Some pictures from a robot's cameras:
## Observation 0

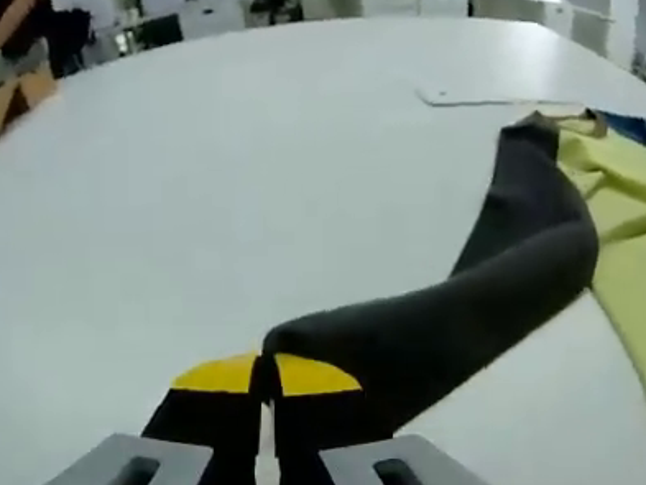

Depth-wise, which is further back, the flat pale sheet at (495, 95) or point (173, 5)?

point (173, 5)

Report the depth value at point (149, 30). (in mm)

1830

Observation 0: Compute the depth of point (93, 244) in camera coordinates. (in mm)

260

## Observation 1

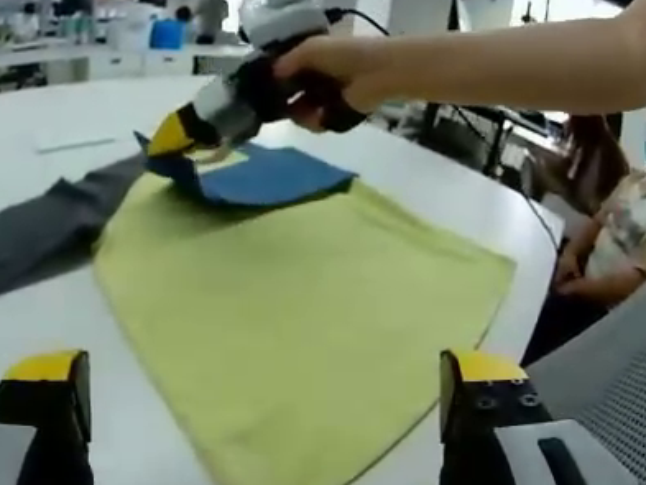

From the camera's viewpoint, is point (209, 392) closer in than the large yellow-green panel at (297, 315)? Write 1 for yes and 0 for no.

1

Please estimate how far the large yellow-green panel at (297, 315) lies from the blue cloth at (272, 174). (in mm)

230

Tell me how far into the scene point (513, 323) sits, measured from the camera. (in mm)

288

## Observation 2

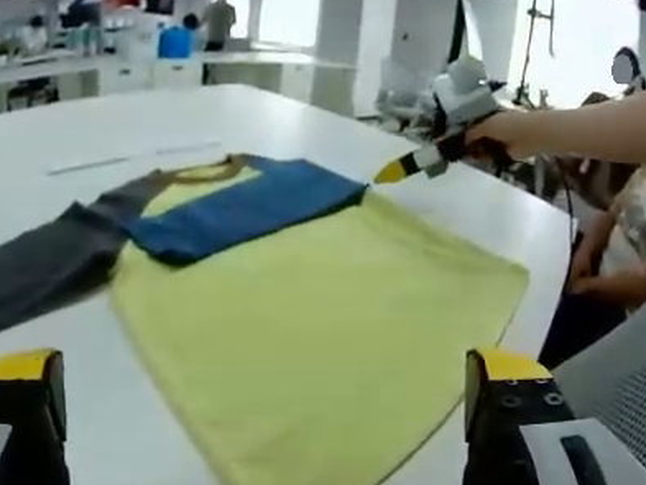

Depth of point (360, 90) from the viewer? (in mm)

4084

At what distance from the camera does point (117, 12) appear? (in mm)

4032

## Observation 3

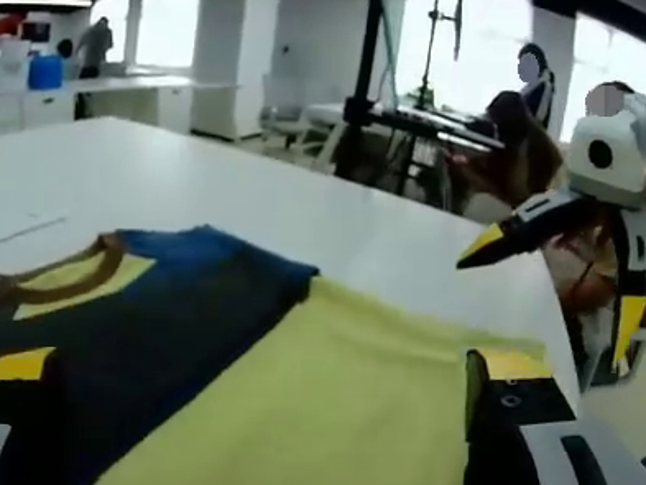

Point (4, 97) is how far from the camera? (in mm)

1259

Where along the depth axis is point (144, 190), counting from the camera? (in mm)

445

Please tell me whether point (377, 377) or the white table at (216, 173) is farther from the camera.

white table at (216, 173)

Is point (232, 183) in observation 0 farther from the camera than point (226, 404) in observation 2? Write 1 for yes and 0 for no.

1

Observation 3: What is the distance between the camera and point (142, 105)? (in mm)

2526

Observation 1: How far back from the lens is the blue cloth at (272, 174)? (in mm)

425

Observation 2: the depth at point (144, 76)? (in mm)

1955

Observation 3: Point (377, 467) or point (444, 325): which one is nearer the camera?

point (377, 467)

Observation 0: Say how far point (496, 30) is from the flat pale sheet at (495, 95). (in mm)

527

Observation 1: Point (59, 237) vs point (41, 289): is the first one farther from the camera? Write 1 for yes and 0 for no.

1

